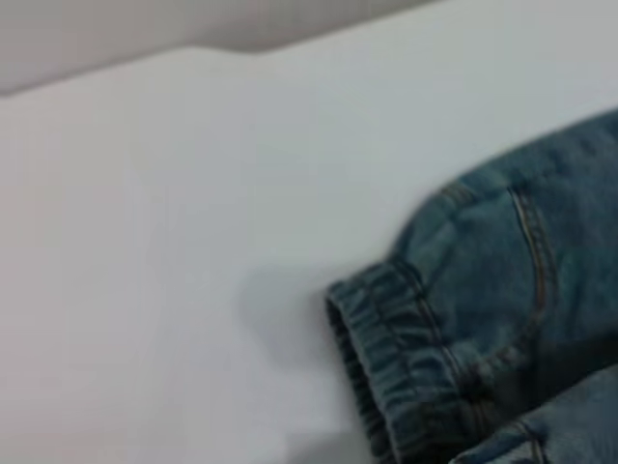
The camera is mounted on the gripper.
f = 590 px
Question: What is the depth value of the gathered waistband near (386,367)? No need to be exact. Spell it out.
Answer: twenty-eight centimetres

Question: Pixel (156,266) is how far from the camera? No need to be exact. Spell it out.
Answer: thirty-three centimetres

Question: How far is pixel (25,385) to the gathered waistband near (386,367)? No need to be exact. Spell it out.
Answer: eighteen centimetres

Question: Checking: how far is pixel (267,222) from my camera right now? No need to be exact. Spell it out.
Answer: thirty-four centimetres

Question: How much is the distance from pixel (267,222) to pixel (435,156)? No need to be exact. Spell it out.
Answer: eleven centimetres

